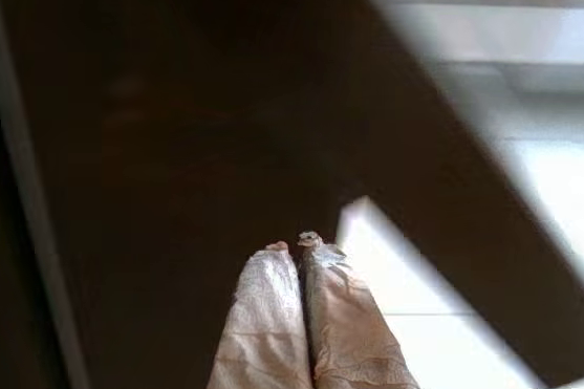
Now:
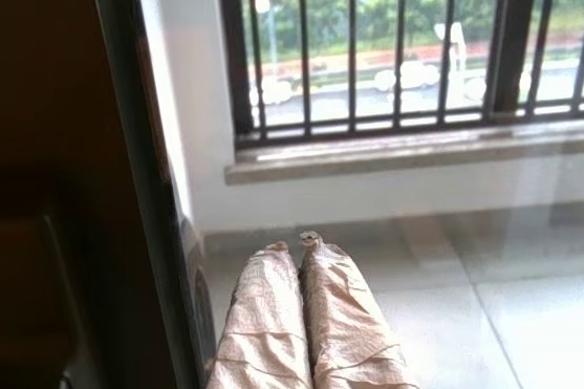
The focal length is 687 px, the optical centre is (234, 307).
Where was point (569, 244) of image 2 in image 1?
[551, 106]
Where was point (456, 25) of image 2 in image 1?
out of view
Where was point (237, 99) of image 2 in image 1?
out of view
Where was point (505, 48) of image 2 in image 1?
out of view
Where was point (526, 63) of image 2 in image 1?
out of view
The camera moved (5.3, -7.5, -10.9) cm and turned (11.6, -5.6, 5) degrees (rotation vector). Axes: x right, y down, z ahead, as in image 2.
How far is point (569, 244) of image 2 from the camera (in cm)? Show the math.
In image 1: (551, 106)
Lens distortion: small
Without the rotation = (551, 106) rotated by (-11.6, 5.6, -5) degrees = (608, 215)
Shift in x = 608 - 569 = 39 px
Pixels from centre = 608 - 234 = 374 px
Depth = (focal length · move right - pixels from centre · move ahead) / shift = (687 · 5.3 - 374 · (-10.9)) / 39 = (3641.1 - (-4076.6)) / 39 = 7717.7 / 39 = 197.9 cm
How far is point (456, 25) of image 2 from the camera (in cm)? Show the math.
In image 1: out of view, so can't triangulate
Estimated depth ≈ 205.4 cm
